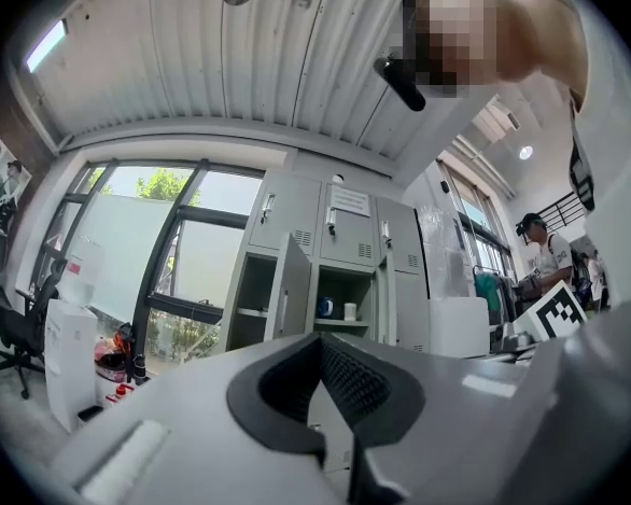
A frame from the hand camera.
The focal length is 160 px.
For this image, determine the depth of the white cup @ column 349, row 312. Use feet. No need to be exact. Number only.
2
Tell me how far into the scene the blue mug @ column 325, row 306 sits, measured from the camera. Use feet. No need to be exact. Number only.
2
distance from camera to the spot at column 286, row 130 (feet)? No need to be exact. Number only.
5
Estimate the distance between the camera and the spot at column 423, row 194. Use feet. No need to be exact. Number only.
6
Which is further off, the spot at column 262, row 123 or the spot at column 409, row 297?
spot at column 262, row 123
